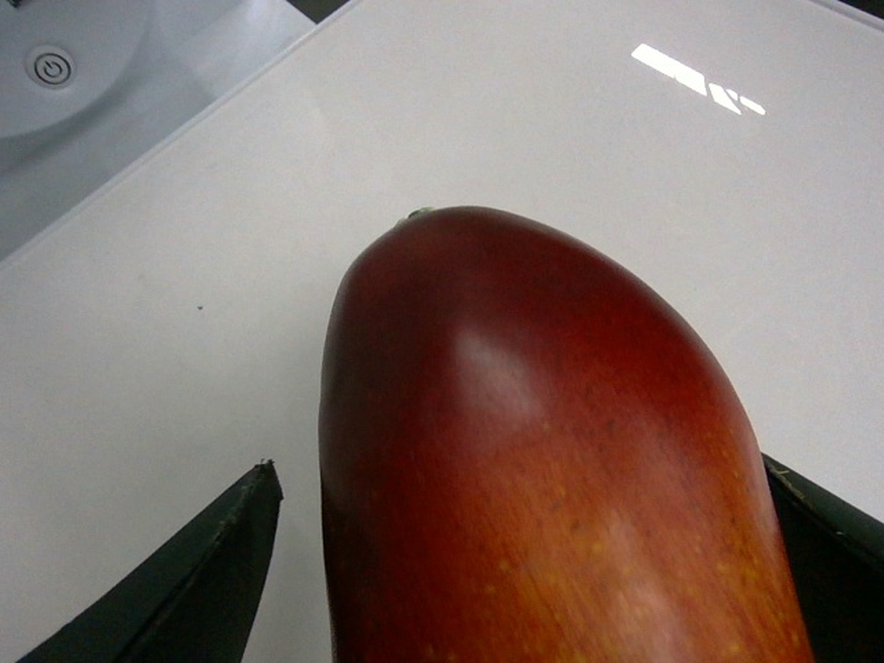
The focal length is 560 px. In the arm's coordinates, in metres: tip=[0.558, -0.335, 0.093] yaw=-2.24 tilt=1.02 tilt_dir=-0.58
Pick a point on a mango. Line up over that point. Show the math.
Mango: at (525, 442)
Going straight down, the gripper lands at: (502, 469)
Error right in the image ~ 0.006 m
Error up in the image ~ -0.007 m (measured in the arm's xy plane; from this camera angle, the point appears above the landing spot)
Image right, in the arm's axes = (cos(yaw), sin(yaw)) = (cos(-2.24), sin(-2.24)) = (-0.620, -0.784)
Image up, in the arm's axes = (-sin(yaw), cos(yaw)) = (0.784, -0.620)
Move = error right * image right + error up * image up = 0.006 * (-0.620, -0.784) + (-0.007) * (0.784, -0.620) = (-0.009, 0.000) m
Goal = tip + move = (0.558, -0.335) + (-0.009, 0.000) = (0.549, -0.335) m
Distance to move = sqrt((-0.009)**2 + 0.000**2) = 0.009 m
Already lined up (within 0.02 m)? 0.009 < 0.02, so yes
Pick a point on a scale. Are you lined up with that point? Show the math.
Scale: at (166, 276)
Going straight down, the gripper lands at: (502, 469)
Error right in the image ~ -0.086 m
Error up in the image ~ 0.058 m
Image right, in the arm's axes = (cos(yaw), sin(yaw)) = (cos(-2.24), sin(-2.24)) = (-0.620, -0.784)
Image up, in the arm's axes = (-sin(yaw), cos(yaw)) = (0.784, -0.620)
Move = error right * image right + error up * image up = -0.086 * (-0.620, -0.784) + 0.058 * (0.784, -0.620) = (0.099, 0.031) m
Goal = tip + move = (0.558, -0.335) + (0.099, 0.031) = (0.657, -0.304) m
Distance to move = sqrt(0.099**2 + 0.031**2) = 0.104 m
Lined up (within 0.02 m)? 0.104 >= 0.02, so no
